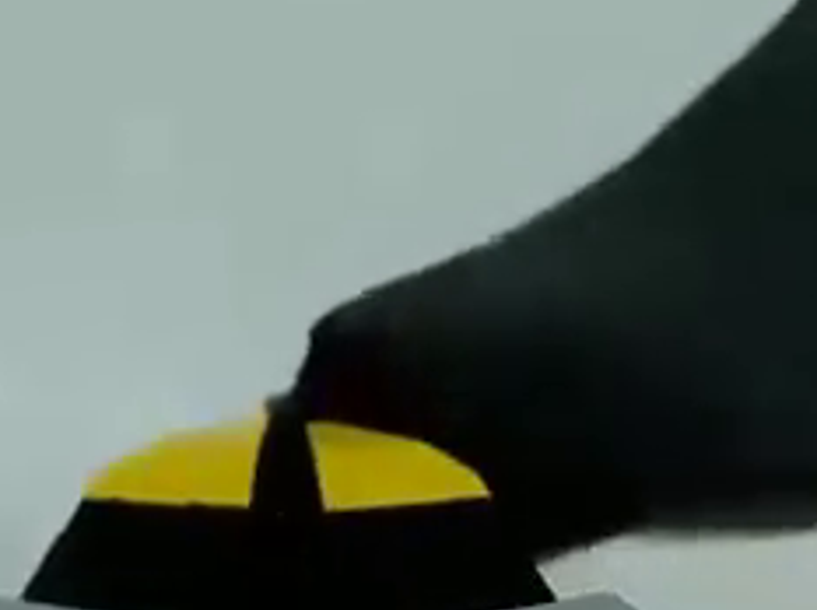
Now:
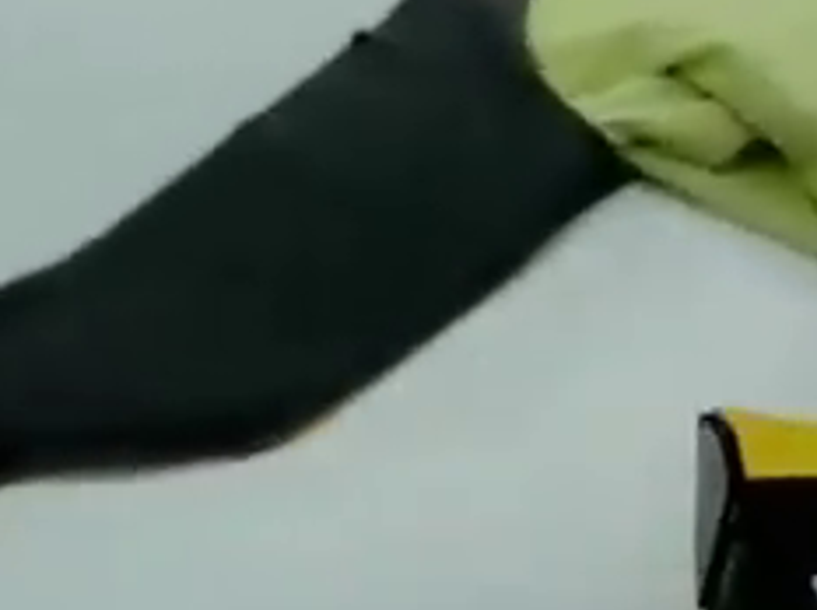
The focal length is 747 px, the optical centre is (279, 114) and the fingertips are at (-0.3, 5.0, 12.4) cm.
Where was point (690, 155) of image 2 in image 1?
out of view
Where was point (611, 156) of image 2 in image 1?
out of view
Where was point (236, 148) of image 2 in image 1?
[802, 31]
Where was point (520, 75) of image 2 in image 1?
out of view
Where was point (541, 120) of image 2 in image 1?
out of view
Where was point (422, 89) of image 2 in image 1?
out of view
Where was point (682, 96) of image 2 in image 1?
out of view
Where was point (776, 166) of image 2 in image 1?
out of view
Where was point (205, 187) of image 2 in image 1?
[780, 78]
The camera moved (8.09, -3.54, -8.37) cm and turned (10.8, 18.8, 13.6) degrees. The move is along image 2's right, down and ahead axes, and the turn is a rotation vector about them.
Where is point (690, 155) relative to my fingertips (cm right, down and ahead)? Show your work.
In image 1: out of view, so can't triangulate
Depth ≈ 23.7 cm
Right of the camera ≈ 14.6 cm
Down from the camera ≈ 1.5 cm
Offset = (right, down, depth) - fingertips = (14.6, 1.5, 23.7) - (-0.3, 5.0, 12.4) = (14.9, -3.5, 11.3) cm
Would the fingertips close on that exact spot? no
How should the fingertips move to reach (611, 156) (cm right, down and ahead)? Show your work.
In image 1: out of view, so can't triangulate
Depth ≈ 25.5 cm
Right of the camera ≈ 12.2 cm
Down from the camera ≈ 1.5 cm
Offset = (right, down, depth) - fingertips = (12.2, 1.5, 25.5) - (-0.3, 5.0, 12.4) = (12.5, -3.5, 13.1) cm
Would the fingertips close on that exact spot? no
